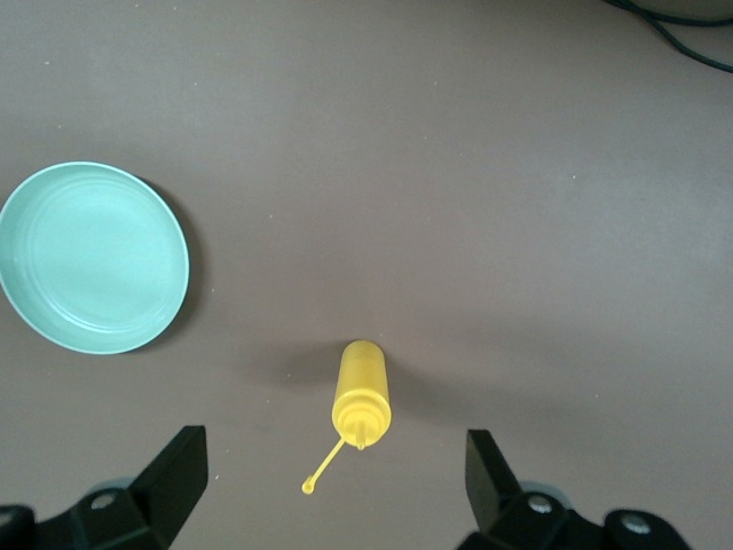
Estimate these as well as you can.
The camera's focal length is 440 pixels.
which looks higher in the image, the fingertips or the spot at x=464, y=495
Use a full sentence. In the image, the fingertips appear higher than the spot at x=464, y=495.
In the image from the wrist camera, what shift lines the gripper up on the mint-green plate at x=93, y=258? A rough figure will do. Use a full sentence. To point right at the mint-green plate, I need to shift 28 cm left and 4 cm up.
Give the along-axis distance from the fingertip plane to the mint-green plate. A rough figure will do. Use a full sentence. The forward distance from the fingertips along the tool axis to the mint-green plate is 32 cm.
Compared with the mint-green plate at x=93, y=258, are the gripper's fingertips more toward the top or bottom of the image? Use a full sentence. The gripper's fingertips are nearer the bottom of the image than the mint-green plate at x=93, y=258.
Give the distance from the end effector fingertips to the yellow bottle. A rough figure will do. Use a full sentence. The gap between the jaw tips and the yellow bottle is about 19 cm.
